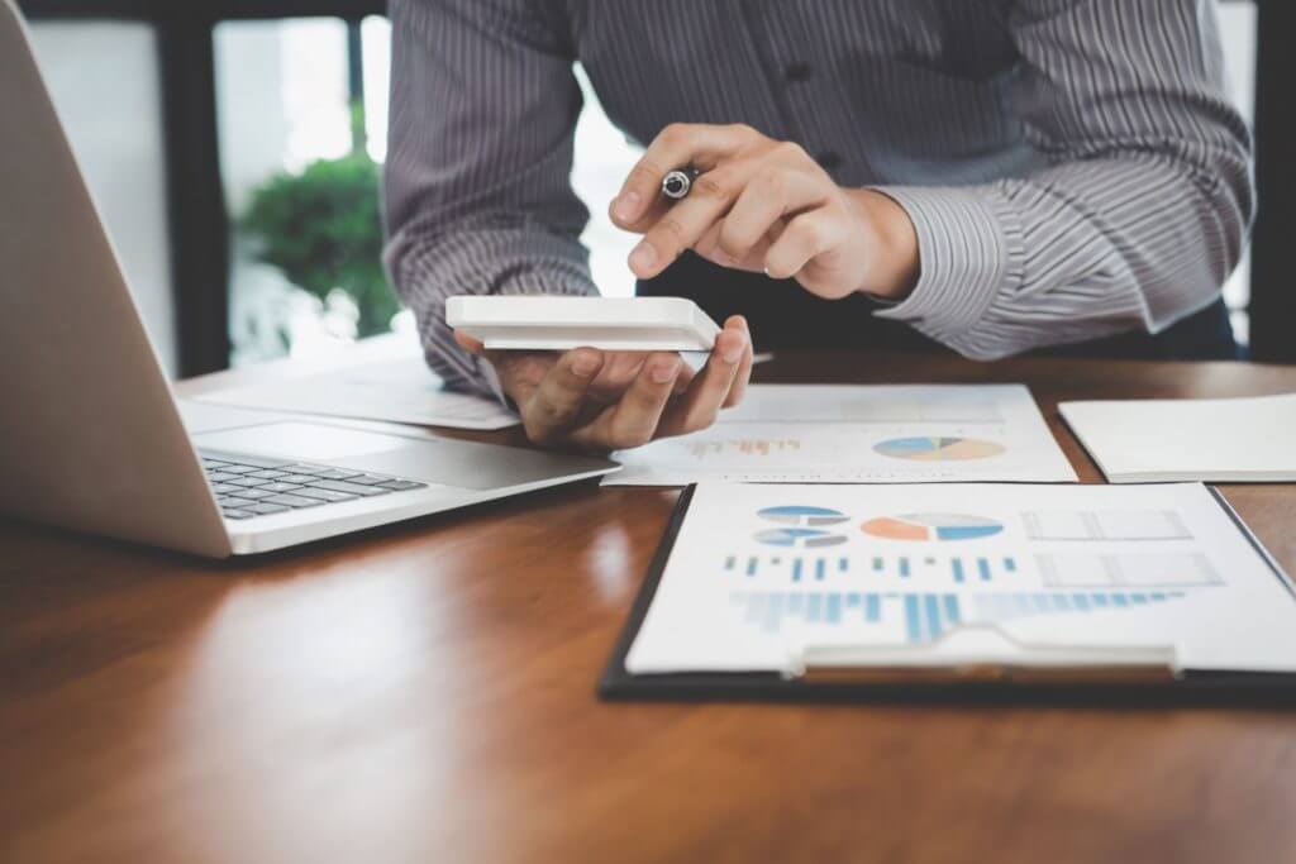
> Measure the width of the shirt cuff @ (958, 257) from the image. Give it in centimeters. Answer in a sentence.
The shirt cuff @ (958, 257) measures 9.4 centimeters across.
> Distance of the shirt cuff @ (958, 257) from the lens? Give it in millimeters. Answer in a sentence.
The shirt cuff @ (958, 257) lies at roughly 1048 millimeters from the camera.
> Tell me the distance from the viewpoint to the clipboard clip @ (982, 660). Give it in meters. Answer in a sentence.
The clipboard clip @ (982, 660) sits 0.639 meters from the camera.
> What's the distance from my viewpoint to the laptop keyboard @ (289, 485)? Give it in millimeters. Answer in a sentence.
In this image, the depth of the laptop keyboard @ (289, 485) is roughly 849 millimeters.
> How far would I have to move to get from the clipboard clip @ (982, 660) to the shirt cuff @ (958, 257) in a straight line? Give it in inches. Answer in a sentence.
A straight line from the clipboard clip @ (982, 660) to the shirt cuff @ (958, 257) would be 17.6 inches long.
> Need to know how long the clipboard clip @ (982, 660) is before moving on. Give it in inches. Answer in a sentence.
The span of the clipboard clip @ (982, 660) along its longest direction is 5.2 inches.
